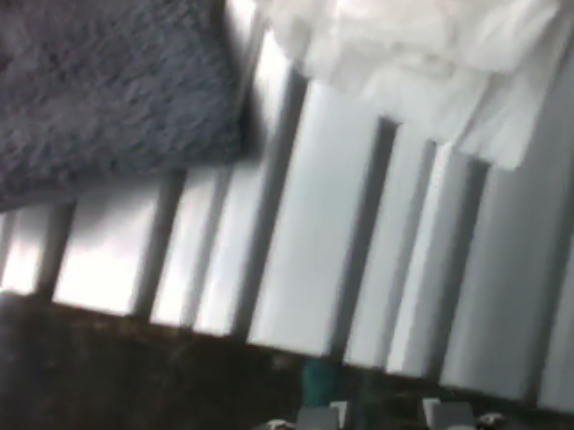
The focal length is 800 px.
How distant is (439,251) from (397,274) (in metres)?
0.017

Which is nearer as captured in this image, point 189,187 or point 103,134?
point 103,134

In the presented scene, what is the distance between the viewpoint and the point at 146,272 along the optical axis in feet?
0.983

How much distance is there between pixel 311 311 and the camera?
290 millimetres

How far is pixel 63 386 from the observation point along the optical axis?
0.308m

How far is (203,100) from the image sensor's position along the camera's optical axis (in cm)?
27.6

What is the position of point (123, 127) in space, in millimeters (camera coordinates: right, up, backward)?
(-54, 29, -276)

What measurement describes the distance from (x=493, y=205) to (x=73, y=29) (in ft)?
0.498

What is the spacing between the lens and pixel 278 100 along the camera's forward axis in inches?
11.32

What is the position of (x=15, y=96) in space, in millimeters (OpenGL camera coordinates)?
(-88, 39, -278)

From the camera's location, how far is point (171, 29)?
27.3 cm

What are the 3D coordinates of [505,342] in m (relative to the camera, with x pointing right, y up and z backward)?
(0.077, -0.045, -0.277)

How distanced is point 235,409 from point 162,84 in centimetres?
11.8

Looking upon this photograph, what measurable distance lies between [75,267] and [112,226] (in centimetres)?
2.0

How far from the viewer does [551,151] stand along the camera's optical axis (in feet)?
0.879

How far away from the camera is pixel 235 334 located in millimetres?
295

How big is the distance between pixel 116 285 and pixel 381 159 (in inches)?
4.16

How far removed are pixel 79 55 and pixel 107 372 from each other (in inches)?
4.44

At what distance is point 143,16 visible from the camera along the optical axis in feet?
0.897

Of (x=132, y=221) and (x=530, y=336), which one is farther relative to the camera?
(x=132, y=221)
